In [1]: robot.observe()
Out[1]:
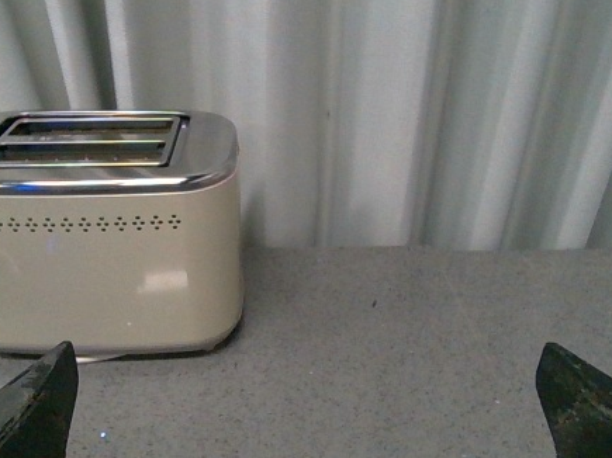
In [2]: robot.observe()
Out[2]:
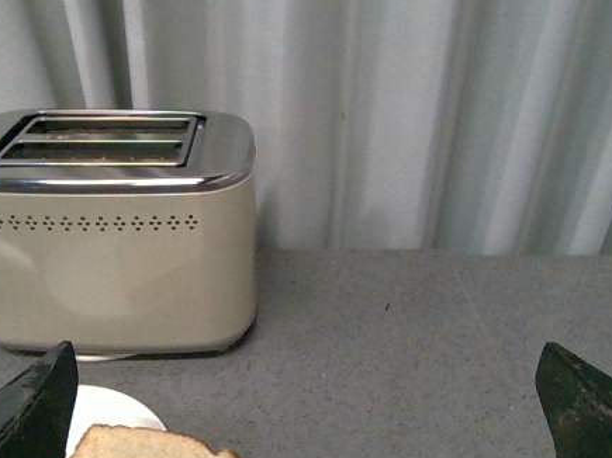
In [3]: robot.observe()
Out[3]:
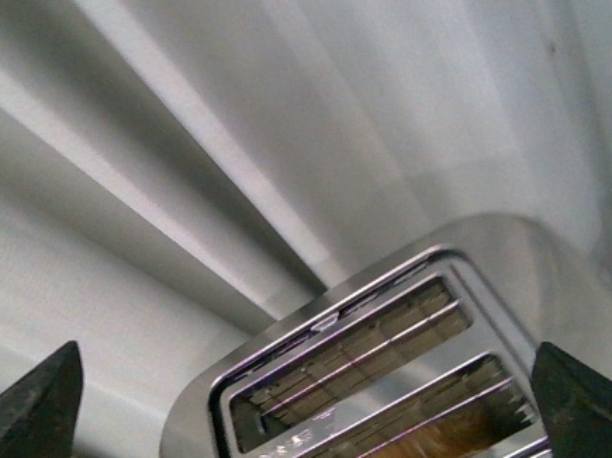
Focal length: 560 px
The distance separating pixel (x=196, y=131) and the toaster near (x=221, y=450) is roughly 175mm.
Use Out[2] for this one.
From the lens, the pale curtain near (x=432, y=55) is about 563mm away.
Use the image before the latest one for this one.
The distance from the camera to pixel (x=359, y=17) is 588mm.
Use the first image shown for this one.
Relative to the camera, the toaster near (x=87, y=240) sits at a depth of 409mm.
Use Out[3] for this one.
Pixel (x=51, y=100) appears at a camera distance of 268mm.
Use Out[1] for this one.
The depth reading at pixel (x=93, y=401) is 445mm.
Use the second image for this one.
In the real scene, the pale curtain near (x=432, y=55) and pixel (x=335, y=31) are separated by 103mm, point to point.
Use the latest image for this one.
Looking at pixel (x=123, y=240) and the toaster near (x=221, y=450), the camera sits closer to the toaster near (x=221, y=450).
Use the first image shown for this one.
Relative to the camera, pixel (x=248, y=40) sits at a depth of 564mm.
